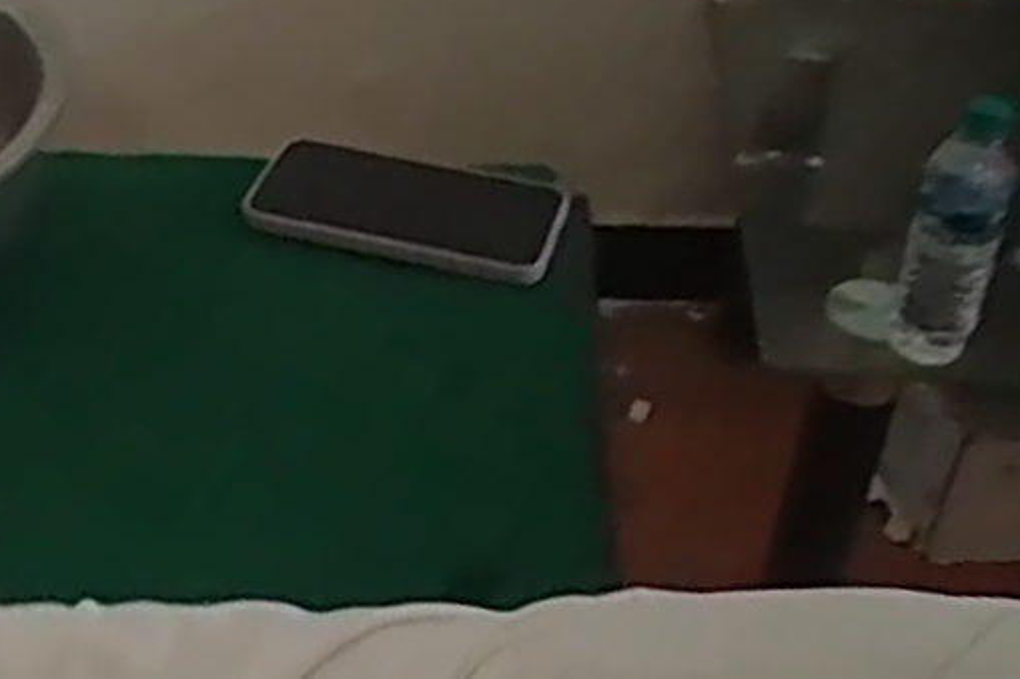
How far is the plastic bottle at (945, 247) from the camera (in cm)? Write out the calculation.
Opposite edges: (990, 96), (922, 365)
Actual size ≈ 20.8 cm
Size in pixels = √((990 - 922)² + (365 - 96)²) = 277 px
Focal length ≈ 1510 px
Depth = focal length · actual size / size in pixels = 1510 · 20.8 / 277 = 113.4 cm
